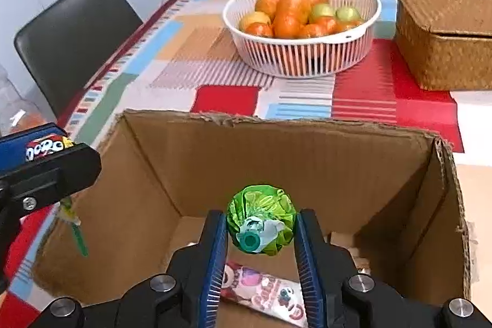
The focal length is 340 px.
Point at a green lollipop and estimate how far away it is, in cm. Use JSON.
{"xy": [260, 214], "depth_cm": 10.8}
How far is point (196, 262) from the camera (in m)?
0.085
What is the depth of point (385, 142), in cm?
19.9
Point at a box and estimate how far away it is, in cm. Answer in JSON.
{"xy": [457, 41], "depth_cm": 37.6}
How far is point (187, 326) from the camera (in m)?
0.065
